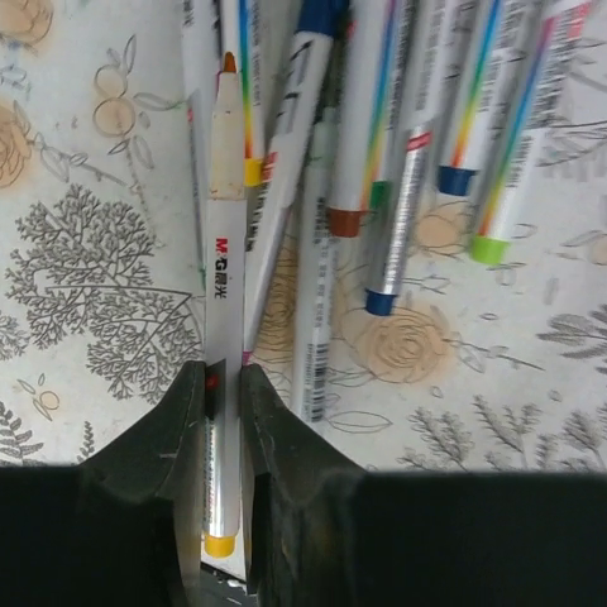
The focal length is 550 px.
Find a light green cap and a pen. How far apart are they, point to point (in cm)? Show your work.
Light green cap: pixel (484, 247), depth ≈ 15.5 cm
Pen: pixel (555, 34), depth ≈ 14.2 cm
Offset in the image plane ≈ 5.6 cm
Depth offset = 15.5 − 14.2 = 1.3 cm
Total distance = √(offset in the image plane² + depth offset²) = √(5.6² + 1.3²) = 5.7 cm
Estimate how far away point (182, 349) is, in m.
0.186
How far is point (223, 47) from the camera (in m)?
0.145
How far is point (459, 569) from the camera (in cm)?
3.1
